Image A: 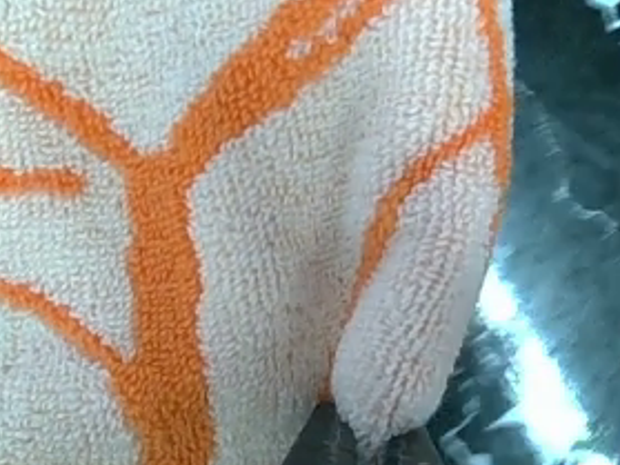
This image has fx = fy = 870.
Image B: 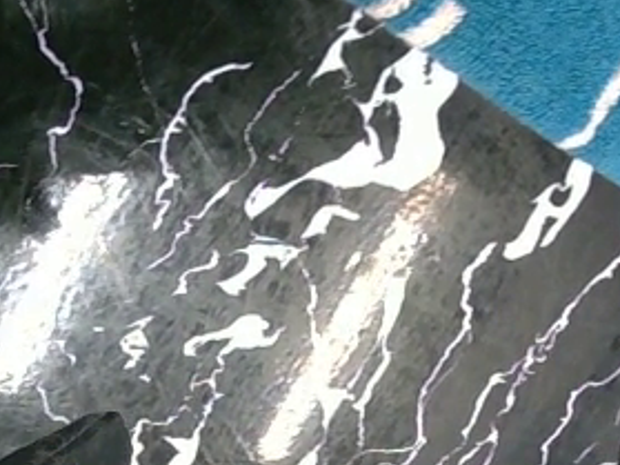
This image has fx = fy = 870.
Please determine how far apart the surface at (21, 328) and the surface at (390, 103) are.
3.7in.
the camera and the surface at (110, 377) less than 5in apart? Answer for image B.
Nope.
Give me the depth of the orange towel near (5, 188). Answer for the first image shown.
5.4in.
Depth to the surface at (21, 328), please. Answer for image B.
7.5in.
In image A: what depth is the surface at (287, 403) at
5.6in.
